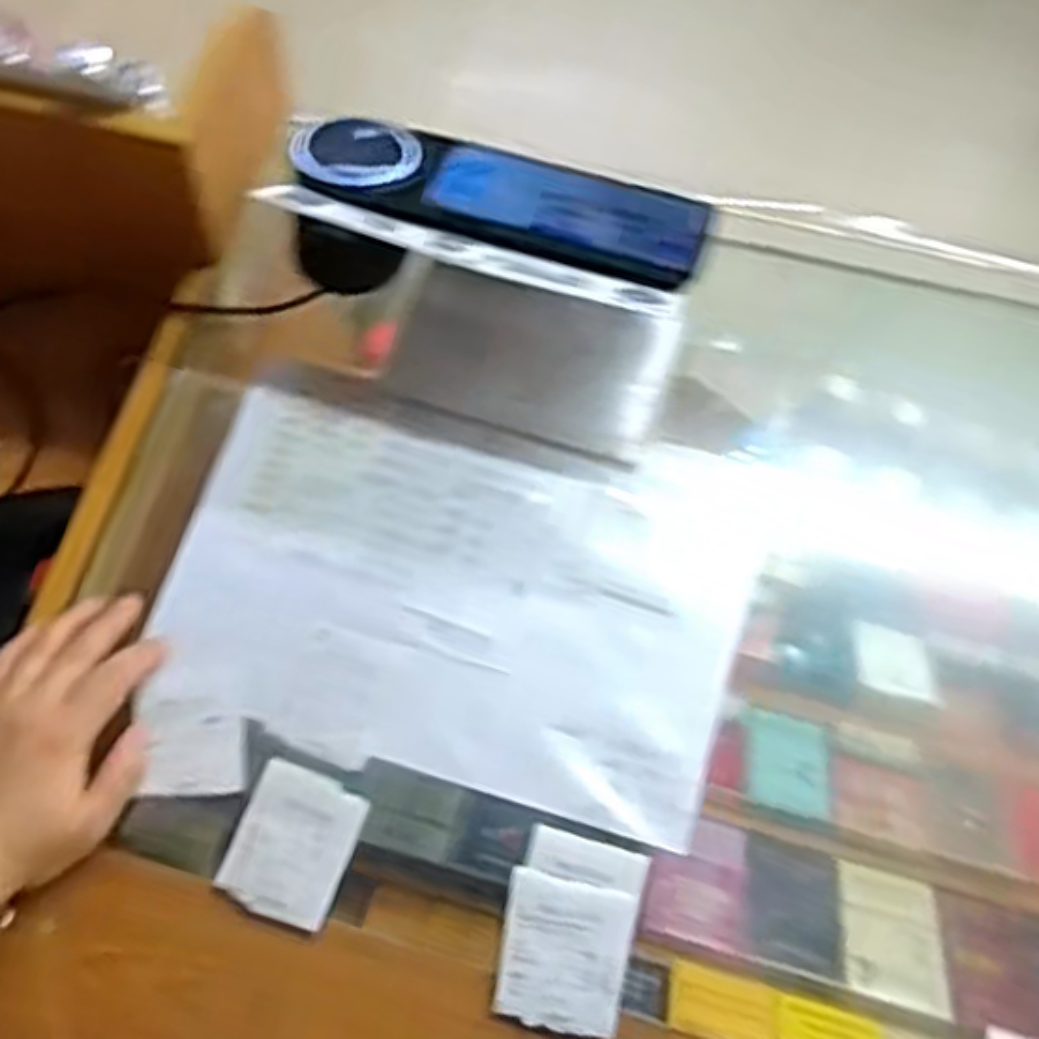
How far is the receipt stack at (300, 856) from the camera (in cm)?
58.1
